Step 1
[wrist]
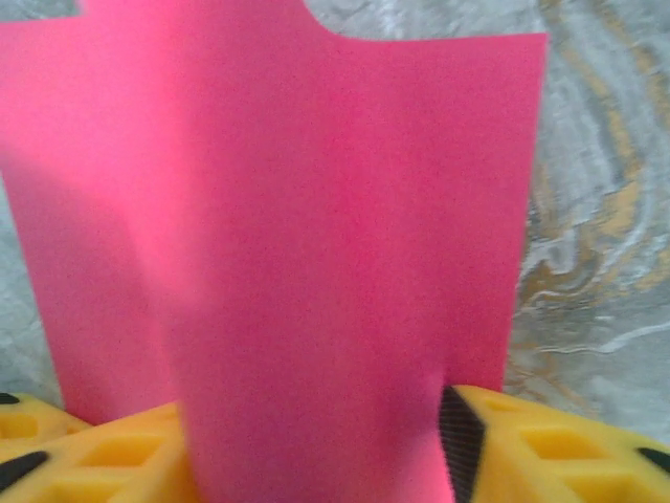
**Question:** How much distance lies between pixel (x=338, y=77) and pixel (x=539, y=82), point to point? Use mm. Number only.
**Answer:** 35

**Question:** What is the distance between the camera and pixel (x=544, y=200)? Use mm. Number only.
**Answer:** 75

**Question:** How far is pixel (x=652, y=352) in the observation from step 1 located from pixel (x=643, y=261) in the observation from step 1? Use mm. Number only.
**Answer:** 19

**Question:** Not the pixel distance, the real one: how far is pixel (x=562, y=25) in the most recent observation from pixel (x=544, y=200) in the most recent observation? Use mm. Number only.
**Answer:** 29

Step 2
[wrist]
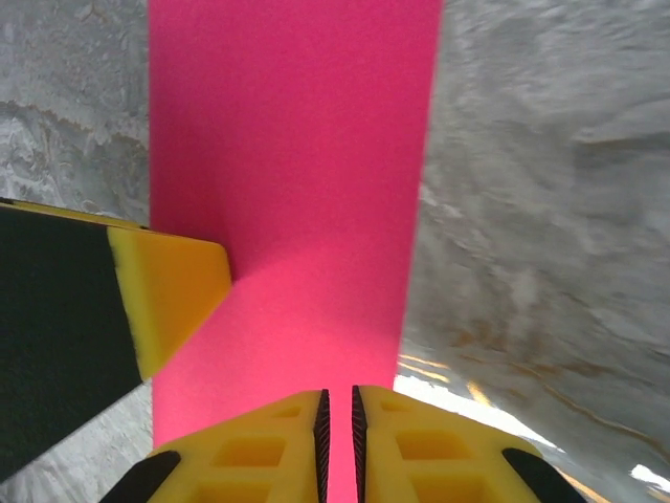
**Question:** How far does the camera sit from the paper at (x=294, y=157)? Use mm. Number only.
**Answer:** 117

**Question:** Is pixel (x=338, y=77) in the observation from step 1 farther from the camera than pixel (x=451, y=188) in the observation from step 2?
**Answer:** No

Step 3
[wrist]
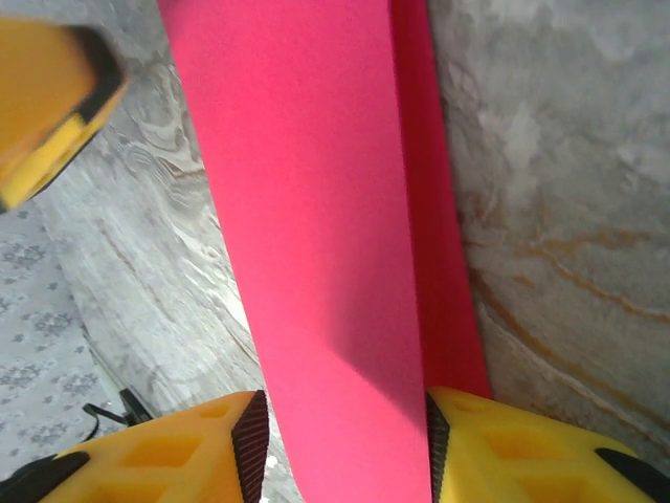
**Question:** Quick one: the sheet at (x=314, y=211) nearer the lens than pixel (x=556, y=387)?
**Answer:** No

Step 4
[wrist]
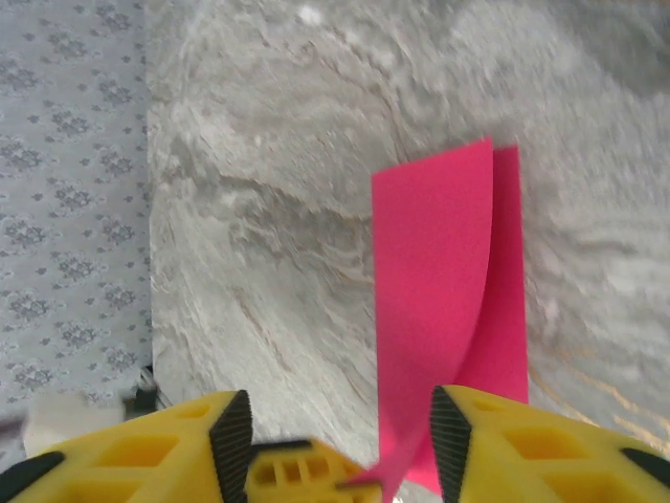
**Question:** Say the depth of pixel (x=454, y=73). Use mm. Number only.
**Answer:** 210

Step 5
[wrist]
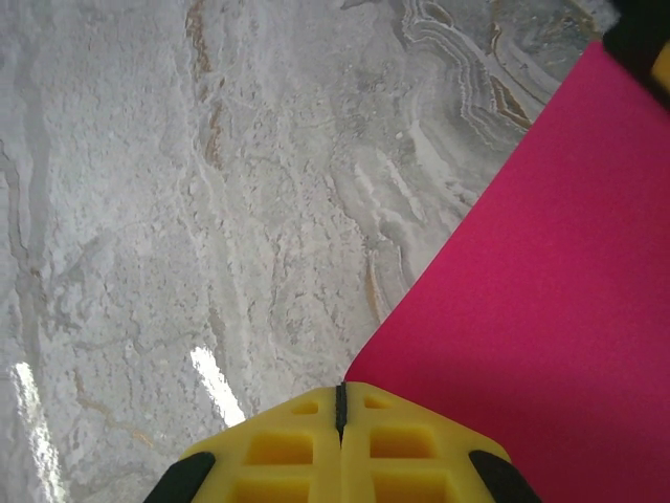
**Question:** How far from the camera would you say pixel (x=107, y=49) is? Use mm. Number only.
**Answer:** 217

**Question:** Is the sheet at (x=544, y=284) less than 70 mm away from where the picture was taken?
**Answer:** No

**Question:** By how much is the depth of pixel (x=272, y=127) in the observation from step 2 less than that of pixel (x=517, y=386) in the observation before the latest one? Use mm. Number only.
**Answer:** 74

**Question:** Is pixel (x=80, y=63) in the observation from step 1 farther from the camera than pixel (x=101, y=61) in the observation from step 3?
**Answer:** No

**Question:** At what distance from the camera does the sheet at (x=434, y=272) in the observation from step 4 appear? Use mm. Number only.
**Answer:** 225

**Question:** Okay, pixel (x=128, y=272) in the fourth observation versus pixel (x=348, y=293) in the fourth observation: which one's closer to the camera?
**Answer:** pixel (x=348, y=293) in the fourth observation

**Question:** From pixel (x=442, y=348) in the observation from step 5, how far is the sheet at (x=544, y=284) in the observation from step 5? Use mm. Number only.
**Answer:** 34

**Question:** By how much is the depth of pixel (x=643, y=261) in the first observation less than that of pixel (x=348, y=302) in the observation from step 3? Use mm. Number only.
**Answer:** 29

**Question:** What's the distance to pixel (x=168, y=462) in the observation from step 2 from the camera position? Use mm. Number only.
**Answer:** 61

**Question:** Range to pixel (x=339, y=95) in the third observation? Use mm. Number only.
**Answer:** 83

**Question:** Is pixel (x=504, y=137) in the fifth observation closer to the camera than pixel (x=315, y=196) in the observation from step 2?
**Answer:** No

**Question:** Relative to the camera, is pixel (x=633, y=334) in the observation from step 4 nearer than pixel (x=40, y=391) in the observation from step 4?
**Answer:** Yes

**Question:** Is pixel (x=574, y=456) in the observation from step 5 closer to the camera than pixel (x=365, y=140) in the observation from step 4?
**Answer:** Yes

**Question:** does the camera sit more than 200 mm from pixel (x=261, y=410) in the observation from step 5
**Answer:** No

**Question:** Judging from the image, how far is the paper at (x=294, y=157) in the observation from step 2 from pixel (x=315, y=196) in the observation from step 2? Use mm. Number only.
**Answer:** 13

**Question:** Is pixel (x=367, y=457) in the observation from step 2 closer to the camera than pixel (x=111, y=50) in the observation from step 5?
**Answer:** Yes

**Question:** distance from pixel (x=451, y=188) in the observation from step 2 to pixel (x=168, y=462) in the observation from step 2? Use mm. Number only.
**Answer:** 79

